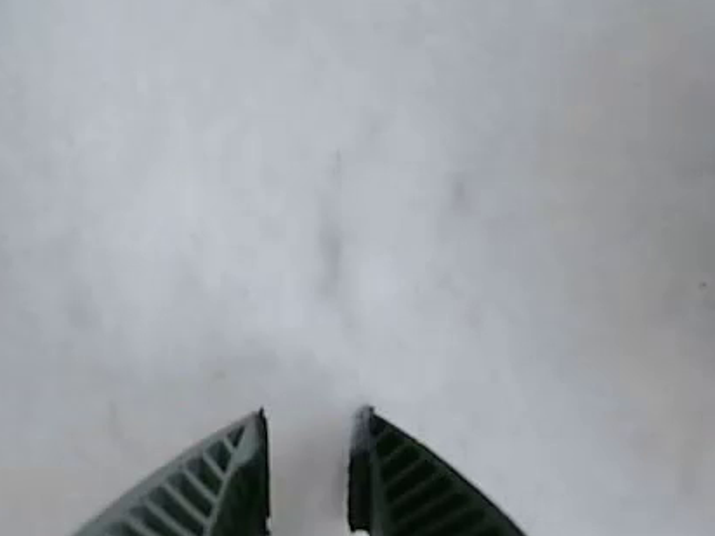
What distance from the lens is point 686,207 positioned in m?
0.13

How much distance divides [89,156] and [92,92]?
0.038ft

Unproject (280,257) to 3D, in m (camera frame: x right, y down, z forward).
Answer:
(-0.013, -0.002, 0.135)

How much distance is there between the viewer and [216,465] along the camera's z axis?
111 mm

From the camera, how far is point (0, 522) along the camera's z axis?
0.14 meters

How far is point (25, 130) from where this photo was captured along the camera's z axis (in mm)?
143

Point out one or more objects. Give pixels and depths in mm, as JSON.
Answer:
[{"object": "bare bench", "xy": [314, 92], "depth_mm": 135}]

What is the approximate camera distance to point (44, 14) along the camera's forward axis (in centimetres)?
14.3

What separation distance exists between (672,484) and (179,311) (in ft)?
0.28

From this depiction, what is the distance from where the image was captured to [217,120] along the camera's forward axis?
13.8cm

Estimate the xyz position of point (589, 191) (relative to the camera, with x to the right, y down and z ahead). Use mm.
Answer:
(37, -12, 129)

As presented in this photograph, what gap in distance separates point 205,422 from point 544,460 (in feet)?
0.19

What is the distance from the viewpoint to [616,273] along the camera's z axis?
0.418ft

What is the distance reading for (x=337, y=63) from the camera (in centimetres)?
13.5

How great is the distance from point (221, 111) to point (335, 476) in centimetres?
6.6
